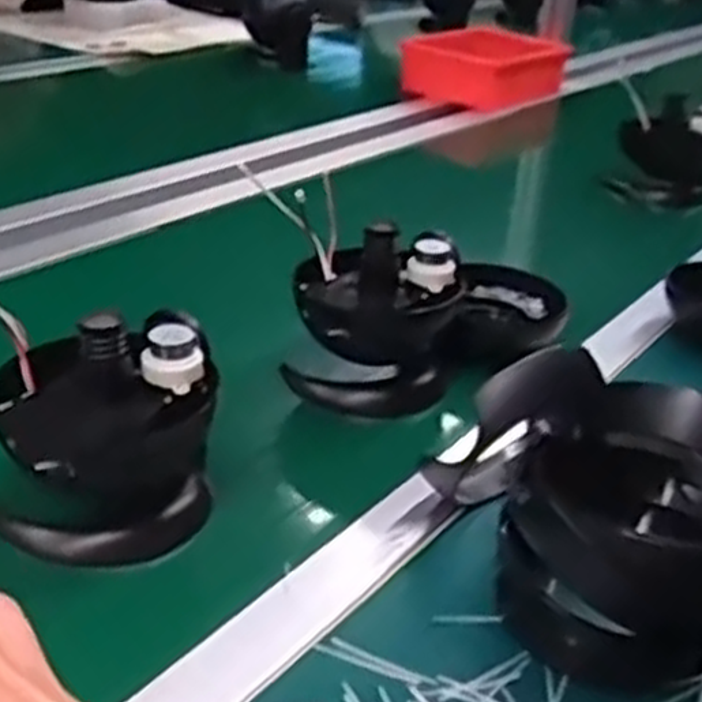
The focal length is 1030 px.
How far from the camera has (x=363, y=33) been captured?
2.202 meters

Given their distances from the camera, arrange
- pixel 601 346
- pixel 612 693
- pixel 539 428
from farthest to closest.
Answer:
pixel 601 346
pixel 539 428
pixel 612 693

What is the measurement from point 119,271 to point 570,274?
107.5 centimetres

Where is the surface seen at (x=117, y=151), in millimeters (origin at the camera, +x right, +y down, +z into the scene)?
(-424, -363, 1883)

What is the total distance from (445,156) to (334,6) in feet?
2.437

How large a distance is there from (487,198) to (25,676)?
1538 mm

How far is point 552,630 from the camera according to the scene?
485mm

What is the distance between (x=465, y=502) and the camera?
0.579m

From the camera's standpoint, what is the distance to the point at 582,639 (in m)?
0.472

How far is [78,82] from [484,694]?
60.20 inches

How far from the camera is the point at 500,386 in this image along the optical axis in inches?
21.54

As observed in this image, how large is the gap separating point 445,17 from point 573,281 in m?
0.650

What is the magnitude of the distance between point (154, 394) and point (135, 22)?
1.298m

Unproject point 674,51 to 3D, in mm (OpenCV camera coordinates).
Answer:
(762, -708, 2375)

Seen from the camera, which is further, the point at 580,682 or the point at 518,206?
the point at 518,206

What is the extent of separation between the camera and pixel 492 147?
1.644 m

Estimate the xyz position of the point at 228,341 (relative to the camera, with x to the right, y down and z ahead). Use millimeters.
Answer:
(-114, -9, 961)

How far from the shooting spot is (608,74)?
155.8 centimetres

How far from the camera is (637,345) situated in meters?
0.831

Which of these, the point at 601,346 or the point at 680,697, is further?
the point at 601,346

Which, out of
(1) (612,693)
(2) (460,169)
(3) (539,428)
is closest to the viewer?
(1) (612,693)

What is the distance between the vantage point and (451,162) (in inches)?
66.41
